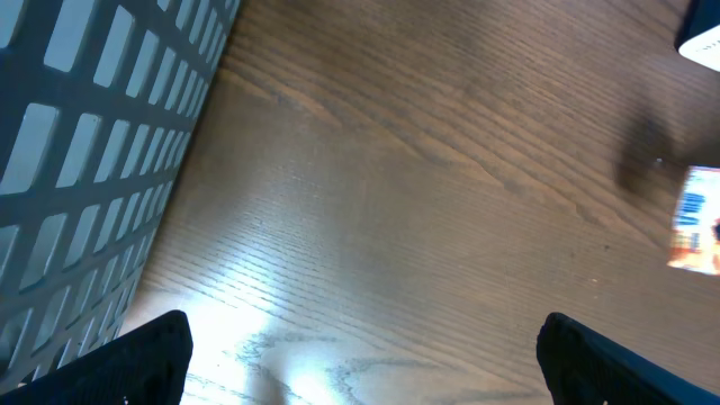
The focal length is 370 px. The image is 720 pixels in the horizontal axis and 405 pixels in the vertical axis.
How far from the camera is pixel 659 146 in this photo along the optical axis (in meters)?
0.363

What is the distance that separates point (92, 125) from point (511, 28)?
0.336m

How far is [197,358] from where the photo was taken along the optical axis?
0.325 meters

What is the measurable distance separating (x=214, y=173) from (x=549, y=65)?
32.0 centimetres

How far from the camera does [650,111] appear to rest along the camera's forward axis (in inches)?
14.06

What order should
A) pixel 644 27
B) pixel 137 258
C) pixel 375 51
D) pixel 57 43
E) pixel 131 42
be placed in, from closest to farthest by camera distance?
pixel 57 43
pixel 131 42
pixel 137 258
pixel 375 51
pixel 644 27

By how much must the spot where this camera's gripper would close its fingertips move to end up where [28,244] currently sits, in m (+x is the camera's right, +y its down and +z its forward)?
(-0.104, -0.021, 0.018)

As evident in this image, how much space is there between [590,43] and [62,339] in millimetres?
449

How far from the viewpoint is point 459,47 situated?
32.6cm

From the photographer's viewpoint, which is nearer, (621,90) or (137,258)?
(137,258)

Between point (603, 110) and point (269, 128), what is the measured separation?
0.317 meters

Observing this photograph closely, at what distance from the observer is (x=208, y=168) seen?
30.9 centimetres

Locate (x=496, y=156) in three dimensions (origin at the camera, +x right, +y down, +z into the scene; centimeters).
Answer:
(12.6, -4.4, 34.2)

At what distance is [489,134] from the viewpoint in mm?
338

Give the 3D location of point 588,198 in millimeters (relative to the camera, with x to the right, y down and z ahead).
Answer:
(224, -5, 358)

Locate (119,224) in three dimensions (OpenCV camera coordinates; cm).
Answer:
(-12.3, 1.0, 18.4)

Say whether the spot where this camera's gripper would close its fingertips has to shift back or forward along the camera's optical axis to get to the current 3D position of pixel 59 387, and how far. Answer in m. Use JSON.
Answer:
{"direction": "back", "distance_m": 0.037}

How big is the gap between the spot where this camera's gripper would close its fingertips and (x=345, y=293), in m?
0.246

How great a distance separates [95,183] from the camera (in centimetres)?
14.0

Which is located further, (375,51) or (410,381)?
(410,381)

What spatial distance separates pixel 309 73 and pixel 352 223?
0.135 metres

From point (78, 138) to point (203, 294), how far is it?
0.230 meters

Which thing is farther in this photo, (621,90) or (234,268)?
(621,90)

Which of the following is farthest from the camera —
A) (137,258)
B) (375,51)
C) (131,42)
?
(375,51)

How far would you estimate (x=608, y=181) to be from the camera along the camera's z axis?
1.178 feet

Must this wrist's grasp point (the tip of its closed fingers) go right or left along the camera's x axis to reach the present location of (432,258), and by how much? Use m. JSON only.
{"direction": "right", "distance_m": 0.067}

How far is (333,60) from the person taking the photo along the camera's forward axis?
31.3cm
